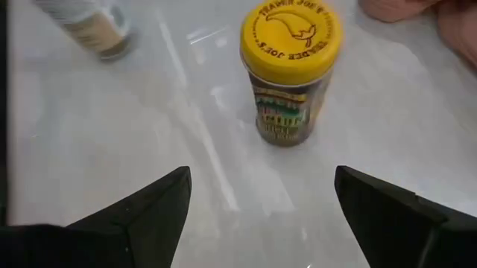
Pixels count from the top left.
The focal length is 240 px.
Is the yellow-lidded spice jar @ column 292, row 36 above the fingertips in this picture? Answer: Yes.
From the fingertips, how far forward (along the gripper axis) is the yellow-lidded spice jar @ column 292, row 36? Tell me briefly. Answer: 23 mm more.
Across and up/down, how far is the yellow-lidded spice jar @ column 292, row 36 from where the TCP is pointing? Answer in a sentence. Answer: Slide 12 mm to the right and 59 mm up.
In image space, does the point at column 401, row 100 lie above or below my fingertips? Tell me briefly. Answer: In the shot, the point at column 401, row 100 is above the fingertips.
